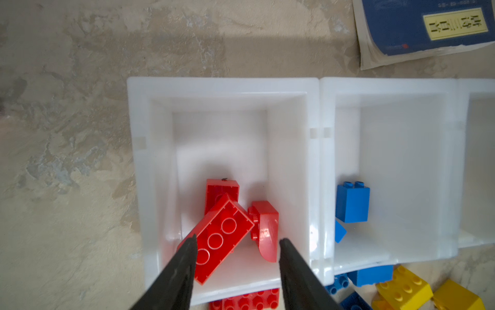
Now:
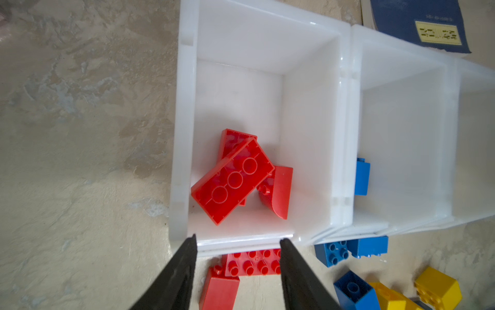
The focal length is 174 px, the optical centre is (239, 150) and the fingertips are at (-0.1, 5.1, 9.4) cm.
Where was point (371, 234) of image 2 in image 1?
[373, 264]
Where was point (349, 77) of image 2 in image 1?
[321, 137]
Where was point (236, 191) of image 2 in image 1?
[217, 251]
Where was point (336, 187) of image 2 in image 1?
[313, 249]
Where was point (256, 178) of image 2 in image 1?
[236, 236]
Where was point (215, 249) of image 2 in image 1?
[207, 298]
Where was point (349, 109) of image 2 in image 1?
[322, 168]
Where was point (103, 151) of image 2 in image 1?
[100, 213]
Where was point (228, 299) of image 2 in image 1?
out of view
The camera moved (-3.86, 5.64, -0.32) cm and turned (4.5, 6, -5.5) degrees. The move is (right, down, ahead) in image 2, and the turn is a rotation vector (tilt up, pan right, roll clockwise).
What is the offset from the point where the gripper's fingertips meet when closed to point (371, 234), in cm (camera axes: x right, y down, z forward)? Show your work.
Same point in image 1: (373, 264)
Lens distortion: small
Without the rotation = (373, 264) rotated by (-4.5, -6, 5.5) degrees = (341, 287)
Parallax in y = 287 - 234 = 53 px
Pixels from centre = 287 - 150 = 137 px
Depth = (focal length * move down - pixels from centre * move ahead) / parallax = (174 * 5.64 - 137 * (-0.32)) / 53 = (981.36 - (-43.84)) / 53 = 1025.2 / 53 = 19.3 cm
Right of the camera ~ 14.8 cm
Down from the camera ~ 8.7 cm
From the fingertips = (right, down, depth) - fingertips = (14.8, 8.7, 19.3) - (-0.1, 5.1, 9.4) = (14.9, 3.6, 9.9) cm
Between the fingers? no
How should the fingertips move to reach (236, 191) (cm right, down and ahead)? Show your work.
Same point in image 1: (217, 251)
Lens distortion: small
Without the rotation = (217, 251) rotated by (-4.5, -6, 5.5) degrees = (185, 269)
Parallax in y = 269 - 191 = 78 px
Pixels from centre = 269 - 150 = 119 px
Depth = (focal length * move down - pixels from centre * move ahead) / parallax = (174 * 5.64 - 119 * (-0.32)) / 78 = (981.36 - (-38.08)) / 78 = 1019.44 / 78 = 13.1 cm
Right of the camera ~ -0.2 cm
Down from the camera ~ 2.9 cm
From the fingertips = (right, down, depth) - fingertips = (-0.2, 2.9, 13.1) - (-0.1, 5.1, 9.4) = (-0.1, -2.2, 3.7) cm
Between the fingers? no
